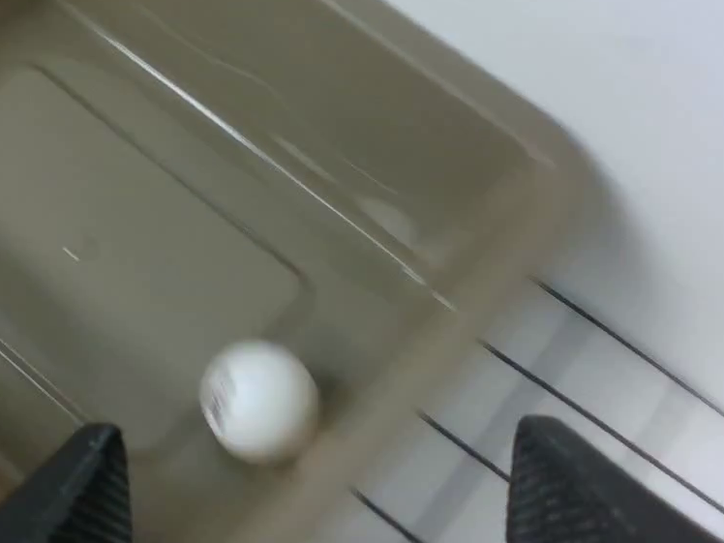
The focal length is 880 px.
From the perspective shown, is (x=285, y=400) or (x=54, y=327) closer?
(x=285, y=400)

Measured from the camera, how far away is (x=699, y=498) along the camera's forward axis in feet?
1.074

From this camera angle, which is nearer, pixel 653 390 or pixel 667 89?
pixel 667 89

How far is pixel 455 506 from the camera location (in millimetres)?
317

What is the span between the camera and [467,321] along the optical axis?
10.18 inches

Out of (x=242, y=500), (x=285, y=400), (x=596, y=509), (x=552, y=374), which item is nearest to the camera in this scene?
(x=596, y=509)

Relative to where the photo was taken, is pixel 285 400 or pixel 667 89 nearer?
pixel 667 89

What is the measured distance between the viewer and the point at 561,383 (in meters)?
0.338

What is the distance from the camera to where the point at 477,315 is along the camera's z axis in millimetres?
260

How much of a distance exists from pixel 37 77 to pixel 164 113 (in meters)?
0.058

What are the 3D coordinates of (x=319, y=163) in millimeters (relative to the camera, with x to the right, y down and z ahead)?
(-17, -44, 355)

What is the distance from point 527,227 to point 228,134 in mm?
142

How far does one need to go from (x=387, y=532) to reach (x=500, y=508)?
0.042m

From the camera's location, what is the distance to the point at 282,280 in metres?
0.341

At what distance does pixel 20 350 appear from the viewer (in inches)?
12.54

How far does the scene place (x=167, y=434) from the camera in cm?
31.3

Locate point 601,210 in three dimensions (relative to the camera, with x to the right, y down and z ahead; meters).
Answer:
(0.081, -0.021, 0.305)

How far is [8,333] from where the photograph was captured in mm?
320

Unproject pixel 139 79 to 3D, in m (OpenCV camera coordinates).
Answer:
(-0.096, -0.083, 0.372)

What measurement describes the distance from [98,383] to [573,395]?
0.579 feet

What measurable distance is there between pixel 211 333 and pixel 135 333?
1.12 inches

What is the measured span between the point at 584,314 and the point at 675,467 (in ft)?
0.209

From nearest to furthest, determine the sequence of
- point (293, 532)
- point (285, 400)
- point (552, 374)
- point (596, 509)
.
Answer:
point (596, 509) < point (293, 532) < point (285, 400) < point (552, 374)
